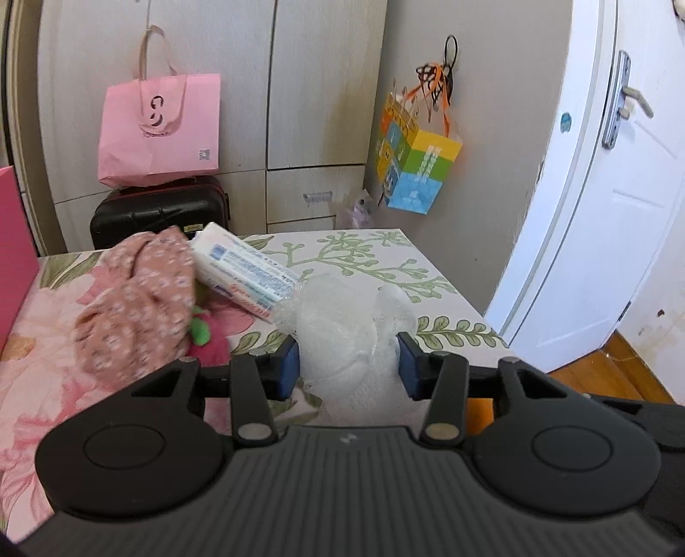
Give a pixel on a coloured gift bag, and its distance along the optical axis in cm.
(418, 167), 63.5 centimetres
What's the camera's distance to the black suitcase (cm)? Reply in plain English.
The scene depth at the black suitcase is 63.2 centimetres.
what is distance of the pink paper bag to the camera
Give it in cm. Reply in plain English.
The picture puts the pink paper bag at a depth of 61.6 centimetres.
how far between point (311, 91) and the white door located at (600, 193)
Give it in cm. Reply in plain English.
The Euclidean distance from point (311, 91) to the white door located at (600, 193) measures 80.7 centimetres.
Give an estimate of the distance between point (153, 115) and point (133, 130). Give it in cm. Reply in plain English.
The vector from point (153, 115) to point (133, 130) has a length of 5.9 centimetres.
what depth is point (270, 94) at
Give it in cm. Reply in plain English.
Along the camera's viewing axis, point (270, 94) is 79.6 centimetres out.
